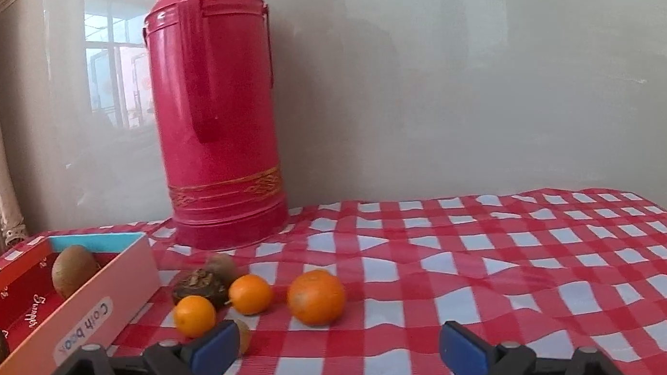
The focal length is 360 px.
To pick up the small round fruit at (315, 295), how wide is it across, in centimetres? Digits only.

4

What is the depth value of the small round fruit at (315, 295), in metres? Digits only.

0.24

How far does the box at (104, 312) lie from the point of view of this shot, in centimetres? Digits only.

23

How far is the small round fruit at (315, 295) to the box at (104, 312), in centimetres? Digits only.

17

